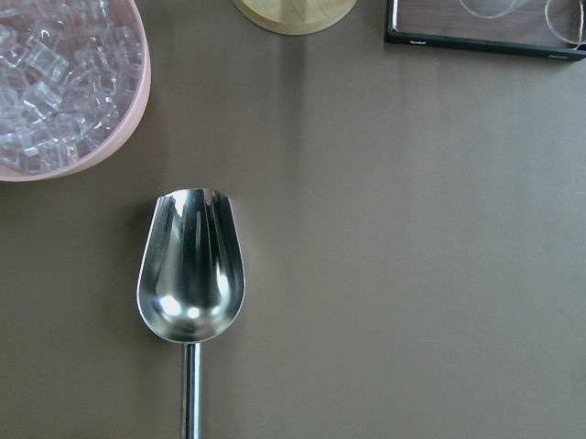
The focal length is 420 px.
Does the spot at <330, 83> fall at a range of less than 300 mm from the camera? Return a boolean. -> false
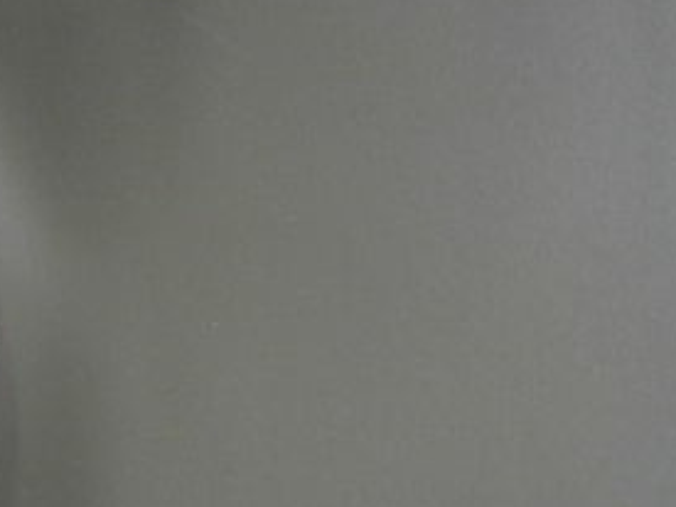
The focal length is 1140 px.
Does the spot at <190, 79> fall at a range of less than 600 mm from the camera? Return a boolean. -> true
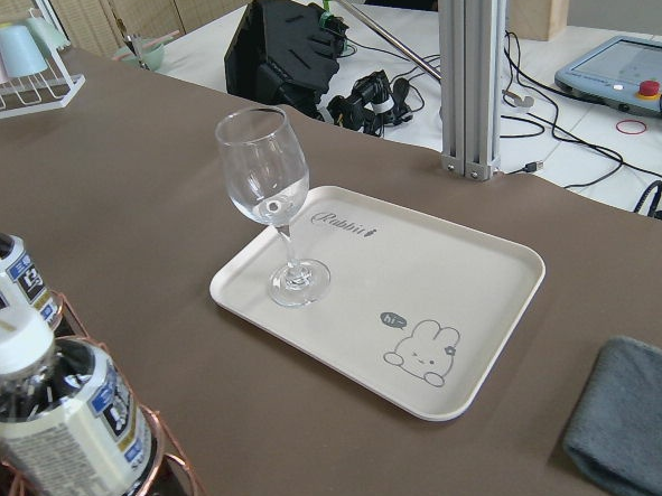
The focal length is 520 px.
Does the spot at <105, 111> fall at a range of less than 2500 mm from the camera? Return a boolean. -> true
